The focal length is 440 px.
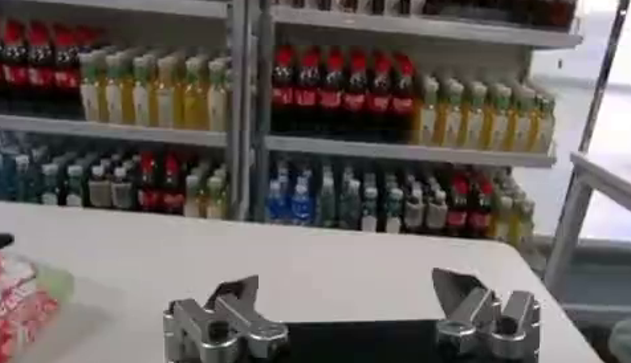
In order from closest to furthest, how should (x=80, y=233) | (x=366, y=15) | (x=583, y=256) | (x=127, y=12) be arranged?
1. (x=80, y=233)
2. (x=366, y=15)
3. (x=127, y=12)
4. (x=583, y=256)

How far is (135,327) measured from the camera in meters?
0.408

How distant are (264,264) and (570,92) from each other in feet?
5.825

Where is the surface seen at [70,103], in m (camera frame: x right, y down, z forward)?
(-0.727, -0.230, 1.343)

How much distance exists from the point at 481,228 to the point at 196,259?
3.601 ft

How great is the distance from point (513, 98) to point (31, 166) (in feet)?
4.863

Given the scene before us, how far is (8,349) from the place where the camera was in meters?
0.366

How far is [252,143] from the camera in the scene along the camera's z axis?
1291 mm

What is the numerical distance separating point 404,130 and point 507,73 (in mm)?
545

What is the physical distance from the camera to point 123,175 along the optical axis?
1381 mm

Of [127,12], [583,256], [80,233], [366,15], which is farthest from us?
[583,256]

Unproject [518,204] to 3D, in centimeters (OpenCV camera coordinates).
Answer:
(65.0, 7.4, 136.5)

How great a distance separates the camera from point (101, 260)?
1.681ft

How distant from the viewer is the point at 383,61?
4.308 ft

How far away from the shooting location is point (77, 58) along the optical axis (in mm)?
1295

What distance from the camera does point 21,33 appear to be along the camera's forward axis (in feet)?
4.407

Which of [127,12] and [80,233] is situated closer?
[80,233]

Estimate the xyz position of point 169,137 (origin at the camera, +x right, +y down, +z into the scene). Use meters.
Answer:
(-0.426, -0.129, 1.306)

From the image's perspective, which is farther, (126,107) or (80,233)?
(126,107)

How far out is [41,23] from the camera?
146.2cm

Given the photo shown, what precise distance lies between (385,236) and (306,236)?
0.111 m

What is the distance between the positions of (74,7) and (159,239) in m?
1.283

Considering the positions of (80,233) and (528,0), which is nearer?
(80,233)
